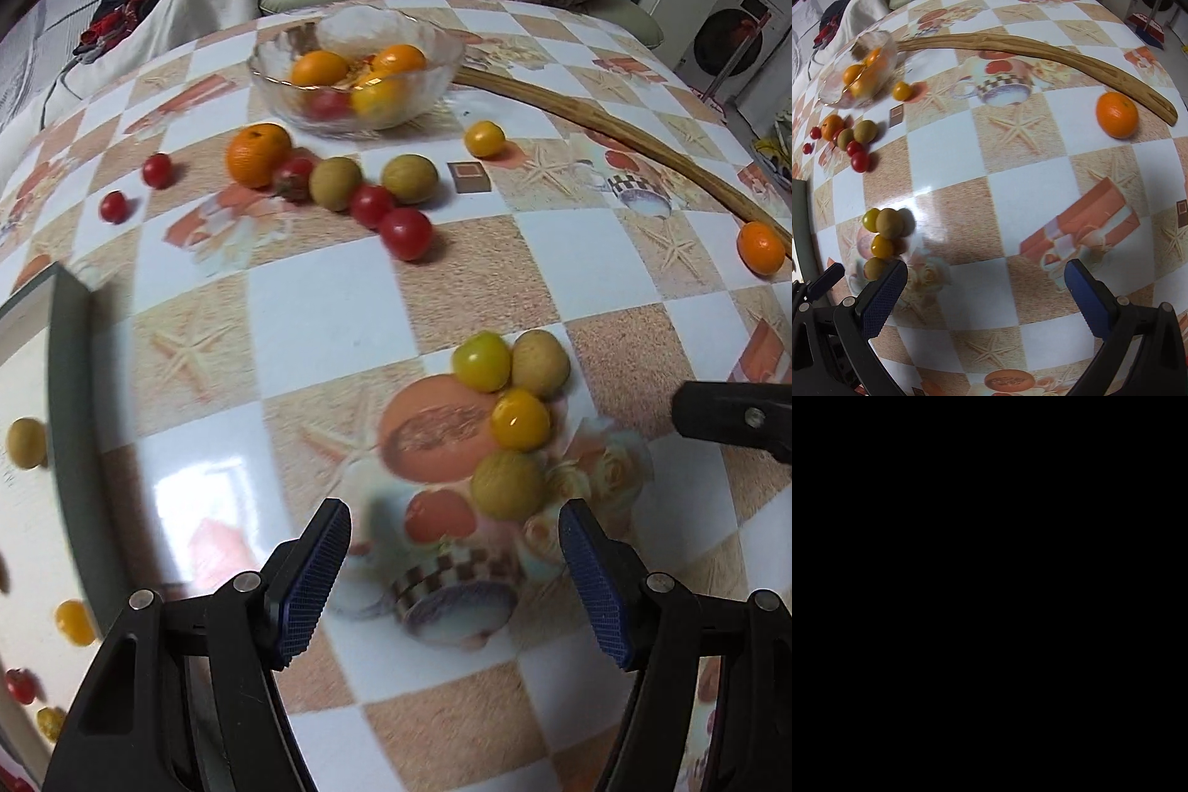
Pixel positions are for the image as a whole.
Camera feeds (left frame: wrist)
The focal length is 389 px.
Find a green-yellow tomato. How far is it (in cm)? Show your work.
Location: (482, 360)
Opposite edges: (464, 342), (507, 385)
Size in pixels = √((507 − 464)² + (385 − 342)²) = 61 px
Actual size ≈ 2.2 cm
Distance from the camera = focal length × actual size / size in pixels = 389 × 2.2 / 61 = 14.0 cm
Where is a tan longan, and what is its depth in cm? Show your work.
Location: (507, 484)
Opposite edges: (469, 482), (546, 490)
Size in pixels = √((546 − 469)² + (490 − 482)²) = 77 px
Actual size ≈ 2.7 cm
Distance from the camera = focal length × actual size / size in pixels = 389 × 2.7 / 77 = 13.6 cm
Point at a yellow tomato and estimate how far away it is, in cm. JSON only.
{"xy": [484, 139], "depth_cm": 17.4}
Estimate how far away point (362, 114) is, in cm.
15.4
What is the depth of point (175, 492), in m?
0.125
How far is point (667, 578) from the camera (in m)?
0.072
